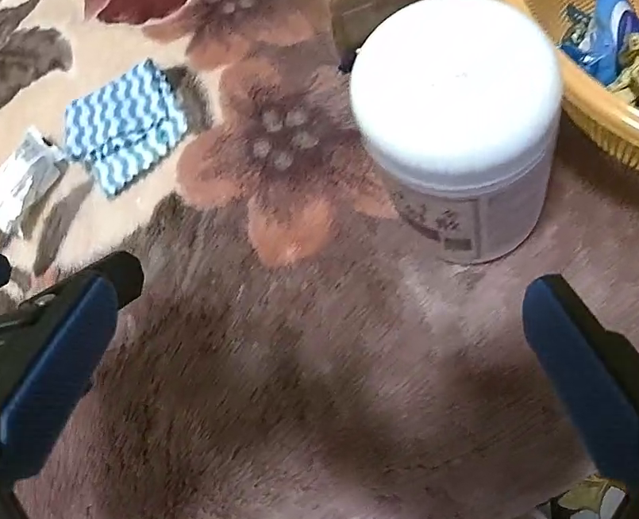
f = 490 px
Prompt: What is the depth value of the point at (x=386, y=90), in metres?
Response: 0.205

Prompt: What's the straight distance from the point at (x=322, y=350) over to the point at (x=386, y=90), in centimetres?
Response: 16.6

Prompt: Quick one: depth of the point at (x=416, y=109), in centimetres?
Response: 19.8

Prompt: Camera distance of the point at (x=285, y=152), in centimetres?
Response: 35.9

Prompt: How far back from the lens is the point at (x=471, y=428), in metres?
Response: 0.265

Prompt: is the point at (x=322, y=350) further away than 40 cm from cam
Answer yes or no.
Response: no

